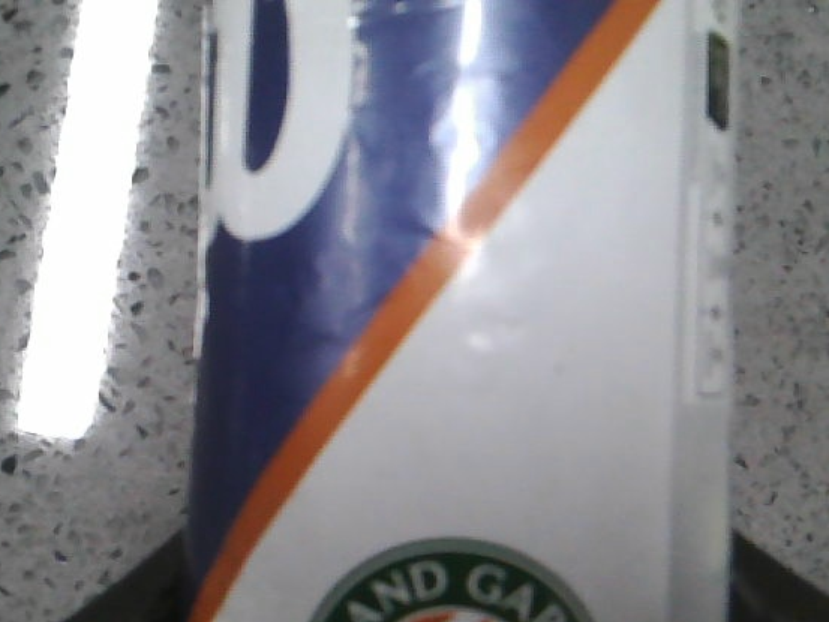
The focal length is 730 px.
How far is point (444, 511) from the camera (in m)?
0.061
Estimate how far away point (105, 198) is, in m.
0.119
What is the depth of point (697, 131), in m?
0.067
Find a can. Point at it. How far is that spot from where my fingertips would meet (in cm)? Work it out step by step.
Where the fingertips would meet: pixel (443, 543), depth ≈ 11.7 cm
Can: pixel (463, 376), depth ≈ 6.1 cm
Forward = object depth − fingertip depth = 6.1 − 11.7 = -5.6 cm
Right of the fingertips ≈ 0.1 cm
Down from the fingertips ≈ -2.9 cm
Total distance = √(forward² + right² + down²) = √((-5.6)² + 0.1² + (-2.9)²) = 6.3 cm
